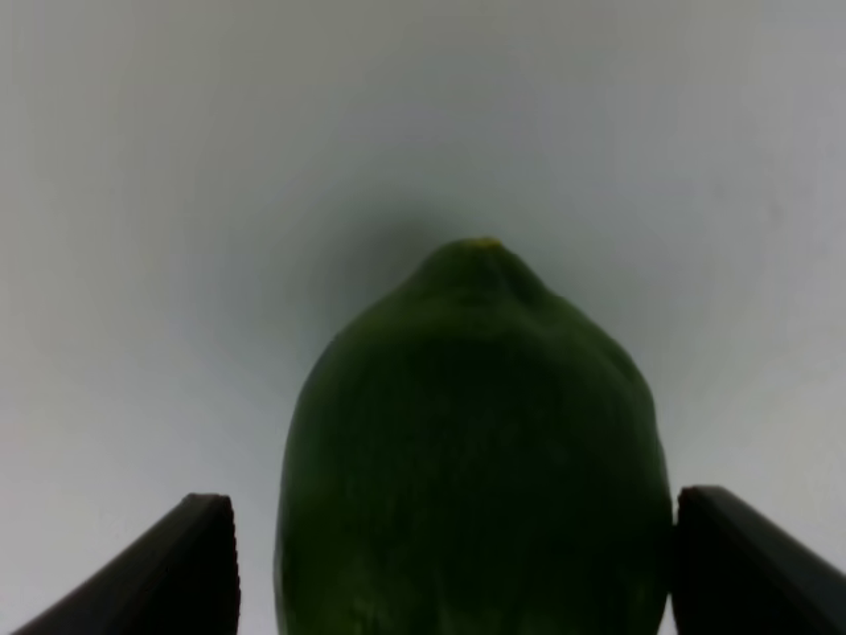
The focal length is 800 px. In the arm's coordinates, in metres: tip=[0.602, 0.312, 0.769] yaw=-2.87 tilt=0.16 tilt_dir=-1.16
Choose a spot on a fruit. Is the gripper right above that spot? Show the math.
Fruit: at (475, 463)
Going straight down, the gripper lands at: (451, 443)
Error right in the picture ≈ 0.002 m
Error up in the picture ≈ 0.021 m, ignoring height (the point only appears below the landing spot because of the viewpoint)
Picture right, in the arm's axes = (cos(yaw), sin(yaw)) = (cos(-2.87), sin(-2.87)) = (-0.963, -0.268)
Picture up, in the arm's axes = (-sin(yaw), cos(yaw)) = (0.268, -0.963)
Move = error right × picture right + error up × picture up = 0.002 × (-0.963, -0.268) + 0.021 × (0.268, -0.963) = (0.004, -0.021) m
Goal = tip + move = (0.602, 0.312) + (0.004, -0.021) = (0.606, 0.291) m
Length of the move = √(0.004² + (-0.021)²) = 0.021 m
Lined up (within 0.02 m)? 0.021 ≥ 0.02, so no
